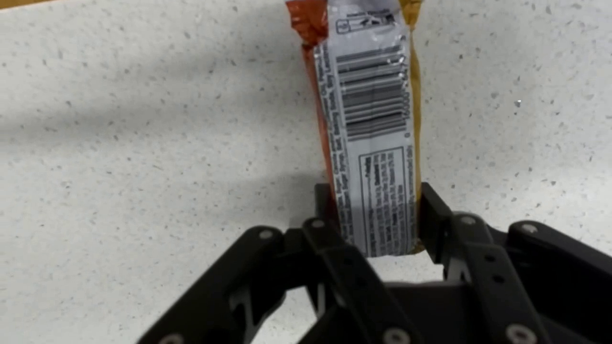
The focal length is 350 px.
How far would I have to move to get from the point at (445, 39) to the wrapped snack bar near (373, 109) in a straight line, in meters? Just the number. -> 0.052
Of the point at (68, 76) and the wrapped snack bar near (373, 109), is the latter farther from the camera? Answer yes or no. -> No.
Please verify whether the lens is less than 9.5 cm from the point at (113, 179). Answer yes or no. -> No.
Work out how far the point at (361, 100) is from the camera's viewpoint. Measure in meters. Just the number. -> 0.135
